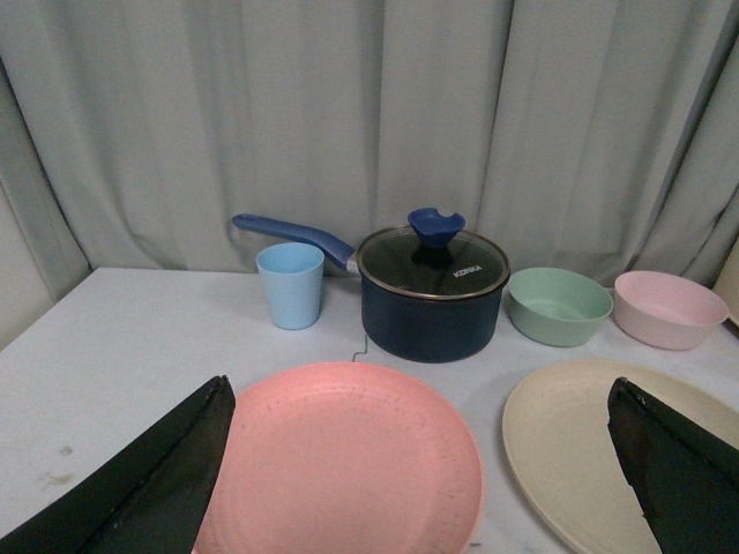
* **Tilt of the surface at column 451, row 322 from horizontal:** 86 degrees
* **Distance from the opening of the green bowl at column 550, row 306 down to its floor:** 1.6 inches
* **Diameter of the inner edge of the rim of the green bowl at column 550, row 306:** 4.8 inches
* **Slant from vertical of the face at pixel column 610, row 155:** 4 degrees
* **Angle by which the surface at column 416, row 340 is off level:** 86 degrees
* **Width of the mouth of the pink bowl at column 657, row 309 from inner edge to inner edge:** 4.8 inches
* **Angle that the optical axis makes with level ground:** 30 degrees
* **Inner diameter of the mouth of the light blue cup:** 2.7 inches
